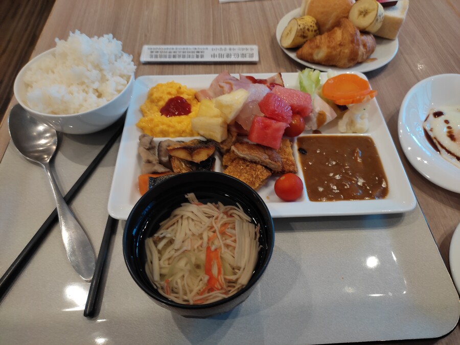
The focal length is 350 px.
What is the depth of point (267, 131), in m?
0.315
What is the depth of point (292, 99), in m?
0.336
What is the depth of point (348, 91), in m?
0.360
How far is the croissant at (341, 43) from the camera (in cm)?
41.8
